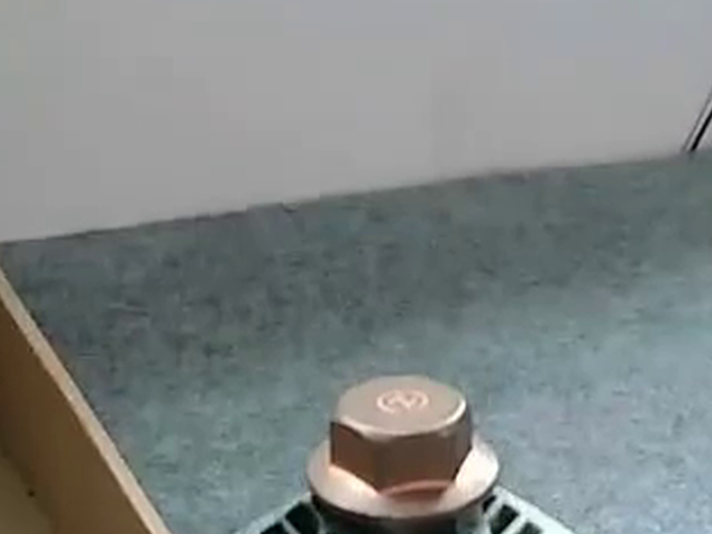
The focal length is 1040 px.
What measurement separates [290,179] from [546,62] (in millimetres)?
128

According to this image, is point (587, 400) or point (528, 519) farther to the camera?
point (587, 400)

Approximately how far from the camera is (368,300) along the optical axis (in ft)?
1.277

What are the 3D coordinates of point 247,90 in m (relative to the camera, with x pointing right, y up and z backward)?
(-0.040, 0.065, -0.393)

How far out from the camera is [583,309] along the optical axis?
0.419 meters

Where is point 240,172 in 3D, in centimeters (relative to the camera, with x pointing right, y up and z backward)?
(-4.5, 3.7, -41.0)

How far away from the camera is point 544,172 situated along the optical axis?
0.500 m

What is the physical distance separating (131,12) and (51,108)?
42 mm

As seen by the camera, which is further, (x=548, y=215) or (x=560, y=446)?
(x=548, y=215)

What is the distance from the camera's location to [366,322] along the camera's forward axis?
379mm

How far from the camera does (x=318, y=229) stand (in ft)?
1.369

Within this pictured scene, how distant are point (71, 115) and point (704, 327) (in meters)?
0.264

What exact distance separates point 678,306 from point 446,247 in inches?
4.12

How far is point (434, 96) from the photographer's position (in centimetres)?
43.9

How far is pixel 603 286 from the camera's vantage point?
434 mm

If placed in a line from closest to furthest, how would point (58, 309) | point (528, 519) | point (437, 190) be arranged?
point (528, 519), point (58, 309), point (437, 190)

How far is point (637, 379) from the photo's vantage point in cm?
39.0

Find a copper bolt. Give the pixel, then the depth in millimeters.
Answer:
(400, 489), 112 millimeters
